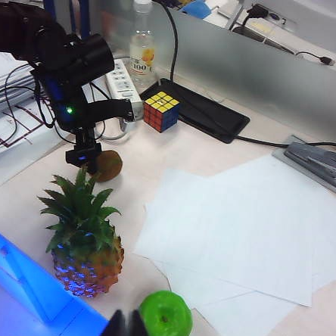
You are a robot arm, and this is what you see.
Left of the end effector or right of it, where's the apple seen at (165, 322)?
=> right
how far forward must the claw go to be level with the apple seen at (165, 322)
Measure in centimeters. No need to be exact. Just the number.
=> 23
